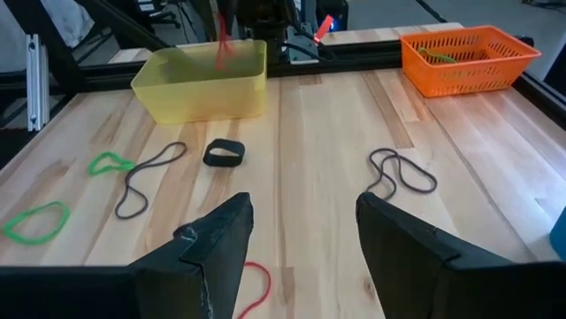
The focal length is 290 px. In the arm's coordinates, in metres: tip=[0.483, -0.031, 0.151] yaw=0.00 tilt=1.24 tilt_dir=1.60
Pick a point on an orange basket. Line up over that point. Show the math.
Orange basket: at (493, 72)
Spot straight below the gripper: below the image
Gap right in the image ≈ 0.273 m
Gap up in the image ≈ 0.303 m
Image right, in the arm's axes = (cos(yaw), sin(yaw)) = (cos(0.00), sin(0.00)) = (1.000, 0.000)
Image up, in the arm's axes = (-sin(yaw), cos(yaw)) = (0.000, 1.000)
Move = gap right × image right + gap up × image up = 0.273 × (1.000, 0.000) + 0.303 × (0.000, 1.000) = (0.273, 0.303) m
New position = tip + move = (0.483, -0.031) + (0.273, 0.303) = (0.756, 0.272) m
Length of the move = √(0.273² + 0.303²) = 0.408 m
Lined up before moving (within 0.02 m)? 0.408 ≥ 0.02, so no
